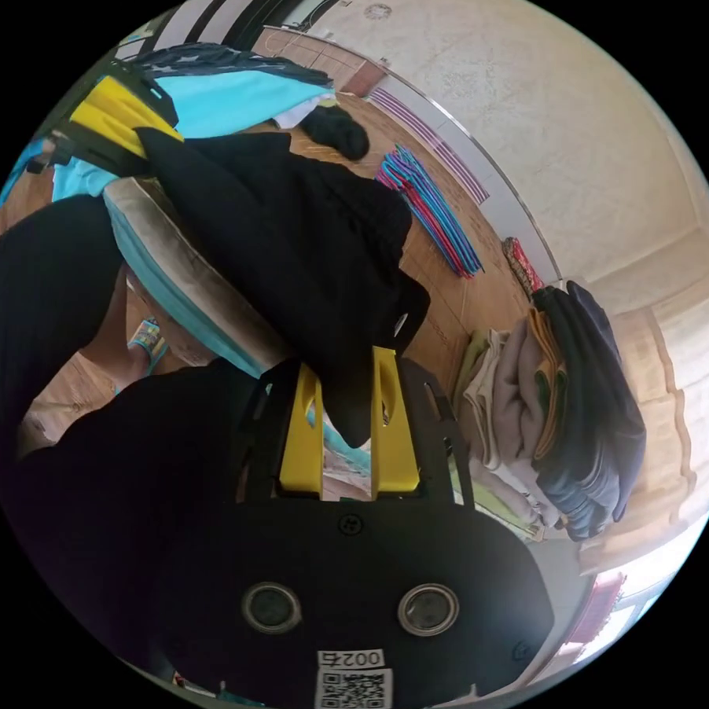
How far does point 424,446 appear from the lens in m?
0.07

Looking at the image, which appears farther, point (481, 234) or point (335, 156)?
point (481, 234)

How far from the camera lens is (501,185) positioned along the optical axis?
1269 millimetres

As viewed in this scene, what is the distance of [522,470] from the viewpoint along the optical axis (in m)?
0.20

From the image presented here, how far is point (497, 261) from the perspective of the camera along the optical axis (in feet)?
3.63

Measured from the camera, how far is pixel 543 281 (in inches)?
62.15

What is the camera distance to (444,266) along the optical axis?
505 mm

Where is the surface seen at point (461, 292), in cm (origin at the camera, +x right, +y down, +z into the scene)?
(27.5, -16.0, 52.1)

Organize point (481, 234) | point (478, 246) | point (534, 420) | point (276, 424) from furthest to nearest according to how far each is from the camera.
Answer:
point (481, 234) → point (478, 246) → point (534, 420) → point (276, 424)

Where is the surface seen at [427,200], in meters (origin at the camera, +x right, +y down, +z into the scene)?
(0.182, -0.382, 0.455)

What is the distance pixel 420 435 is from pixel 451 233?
556mm

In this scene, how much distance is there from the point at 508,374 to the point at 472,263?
0.31m

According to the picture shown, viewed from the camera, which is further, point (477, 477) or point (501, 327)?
point (501, 327)

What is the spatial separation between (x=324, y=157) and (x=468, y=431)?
0.57m

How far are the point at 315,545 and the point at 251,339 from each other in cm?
17.0

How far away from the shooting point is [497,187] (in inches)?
51.11

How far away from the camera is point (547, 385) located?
218 millimetres

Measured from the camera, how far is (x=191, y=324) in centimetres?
17.5

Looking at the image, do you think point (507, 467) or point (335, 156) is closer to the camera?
point (507, 467)

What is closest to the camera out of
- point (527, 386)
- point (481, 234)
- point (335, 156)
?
point (527, 386)

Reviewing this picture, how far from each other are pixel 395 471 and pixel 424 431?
0.064ft

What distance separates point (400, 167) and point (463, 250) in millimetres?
246

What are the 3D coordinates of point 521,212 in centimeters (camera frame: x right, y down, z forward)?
(143.1, -120.4, 133.5)
